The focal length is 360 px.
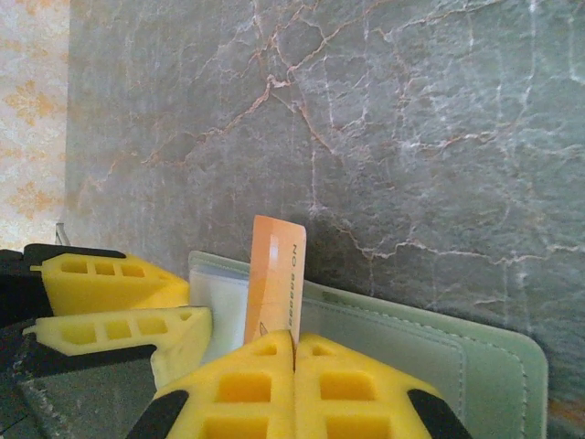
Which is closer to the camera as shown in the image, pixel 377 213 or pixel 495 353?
pixel 495 353

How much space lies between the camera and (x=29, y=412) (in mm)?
100

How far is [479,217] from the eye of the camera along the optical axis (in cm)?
8.0

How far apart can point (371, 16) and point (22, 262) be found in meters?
0.153

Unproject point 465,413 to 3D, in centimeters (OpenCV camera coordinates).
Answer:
(4.0, 4.7, 8.4)

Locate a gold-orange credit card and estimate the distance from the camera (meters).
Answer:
[276, 274], 0.100 meters

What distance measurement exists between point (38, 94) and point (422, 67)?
0.576m

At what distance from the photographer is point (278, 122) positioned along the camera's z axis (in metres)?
0.134

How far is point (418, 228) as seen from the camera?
0.301 feet

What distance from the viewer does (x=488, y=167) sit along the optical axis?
0.257ft

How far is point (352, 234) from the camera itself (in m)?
0.108

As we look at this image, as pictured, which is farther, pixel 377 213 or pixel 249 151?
pixel 249 151

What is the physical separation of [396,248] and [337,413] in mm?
50

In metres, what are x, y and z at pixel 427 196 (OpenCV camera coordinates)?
(0.033, -0.005, 0.090)

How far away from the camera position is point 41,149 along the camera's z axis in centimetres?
51.5

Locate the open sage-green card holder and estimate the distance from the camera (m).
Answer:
[439,352], 0.089 m

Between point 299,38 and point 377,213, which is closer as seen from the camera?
point 377,213

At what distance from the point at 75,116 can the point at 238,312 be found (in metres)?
0.399

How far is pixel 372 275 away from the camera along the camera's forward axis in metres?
0.103
